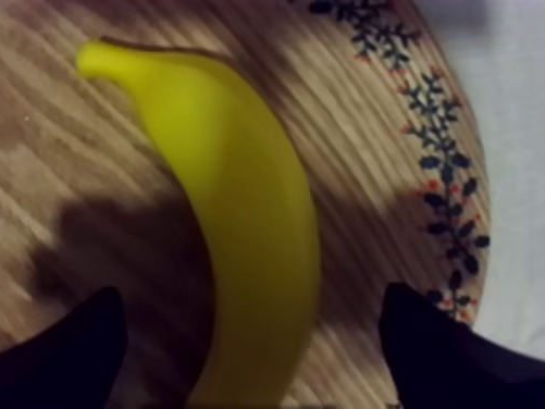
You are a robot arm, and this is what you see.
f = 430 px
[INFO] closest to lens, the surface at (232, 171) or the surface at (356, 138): surface at (232, 171)
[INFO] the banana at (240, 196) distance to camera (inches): 4.2
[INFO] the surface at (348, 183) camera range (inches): 5.4
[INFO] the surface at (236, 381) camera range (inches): 4.7
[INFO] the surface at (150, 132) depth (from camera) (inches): 4.2
